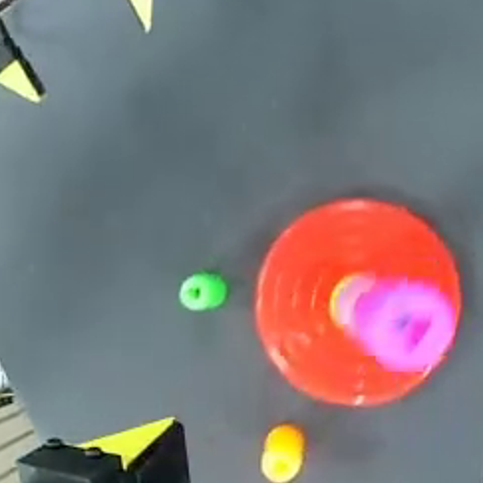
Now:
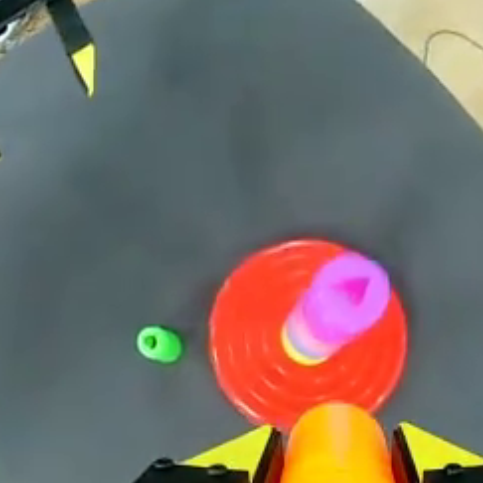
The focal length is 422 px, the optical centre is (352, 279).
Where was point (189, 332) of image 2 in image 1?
[237, 281]
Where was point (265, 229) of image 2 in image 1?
[329, 183]
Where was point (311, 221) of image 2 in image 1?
[378, 181]
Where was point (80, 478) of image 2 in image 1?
[110, 406]
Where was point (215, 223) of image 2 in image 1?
[277, 169]
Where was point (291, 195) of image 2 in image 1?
[361, 150]
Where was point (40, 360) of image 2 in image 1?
[82, 289]
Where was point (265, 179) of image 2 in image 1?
[336, 129]
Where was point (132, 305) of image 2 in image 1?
[181, 244]
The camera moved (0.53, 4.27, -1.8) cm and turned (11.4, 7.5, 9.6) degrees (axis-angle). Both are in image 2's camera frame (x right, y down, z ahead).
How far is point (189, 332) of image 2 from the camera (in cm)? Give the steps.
In image 1: (237, 281)
Lens distortion: too large to triangulate
Estimated depth: about 34.9 cm
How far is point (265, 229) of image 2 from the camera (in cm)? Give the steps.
In image 1: (329, 183)
Lens distortion: small
Without the rotation = (329, 183) rotated by (-11.4, -7.5, -9.6) degrees = (265, 277)
Parallax in y = 277 - 229 = 48 px
Pixels from centre = 277 - 279 = -2 px
Depth = (focal length * move down - pixels from centre * move ahead) / parallax = (422 * 4.27 - (-2) * (-1.8)) / 48 = (1801.94 - 3.6) / 48 = 1798.34 / 48 = 37.5 cm
